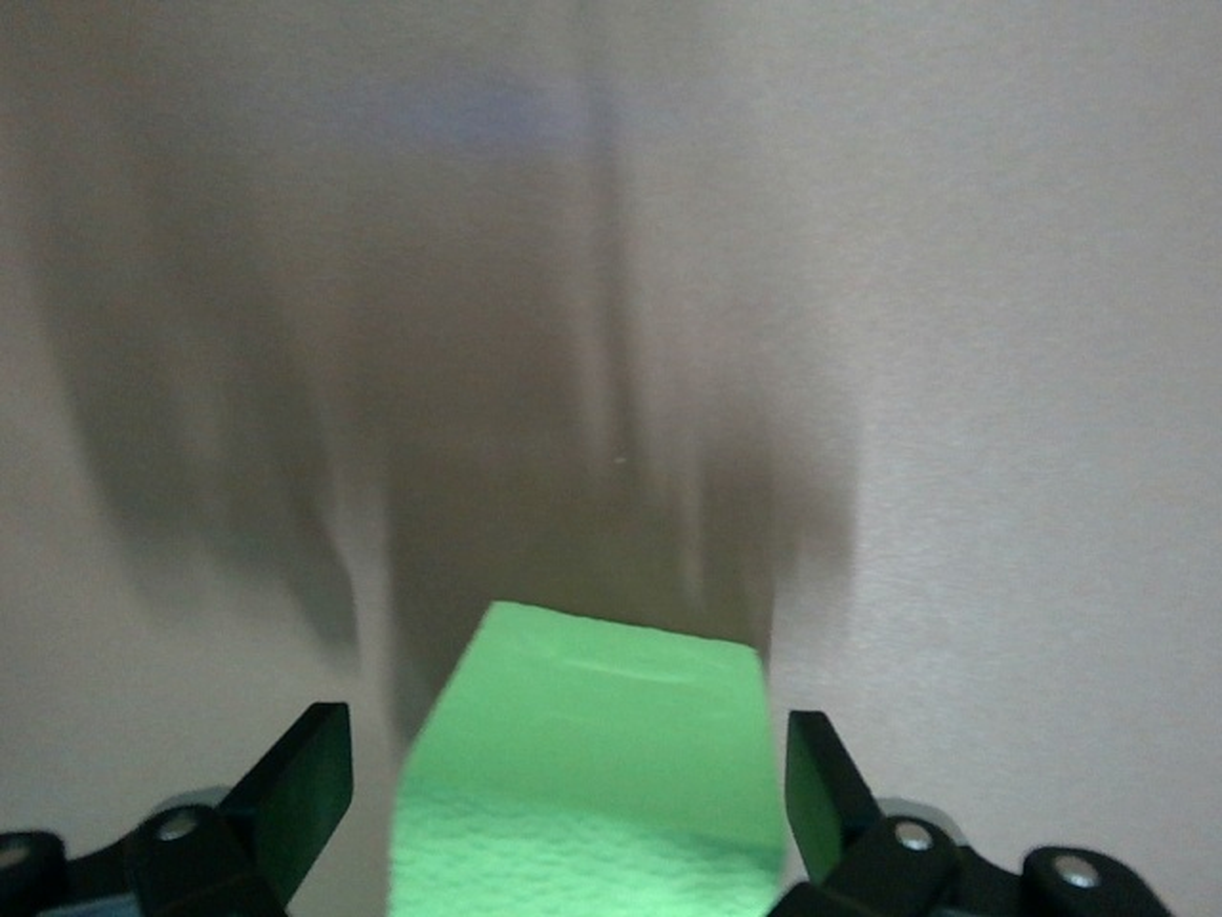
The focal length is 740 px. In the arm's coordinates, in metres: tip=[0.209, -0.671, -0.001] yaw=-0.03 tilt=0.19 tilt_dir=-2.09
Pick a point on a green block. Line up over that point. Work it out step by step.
Green block: pixel (592, 768)
Going straight down, the gripper lands at: (574, 728)
Offset right in the picture ≈ 0.011 m
Offset up in the picture ≈ 0.024 m (as if seen from straight overhead; perspective puts the point's pixel below the landing spot)
Picture right, in the arm's axes = (cos(yaw), sin(yaw)) = (cos(-0.03), sin(-0.03)) = (1.000, -0.030)
Picture up, in the arm's axes = (-sin(yaw), cos(yaw)) = (0.030, 1.000)
Move = offset right × picture right + offset up × picture up = 0.011 × (1.000, -0.030) + 0.024 × (0.030, 1.000) = (0.012, 0.024) m
Target = tip + move = (0.209, -0.671) + (0.012, 0.024) = (0.221, -0.647) m
Length of the move = √(0.012² + 0.024²) = 0.027 m
Lined up before moving (within 0.02 m)? 0.027 ≥ 0.02, so no
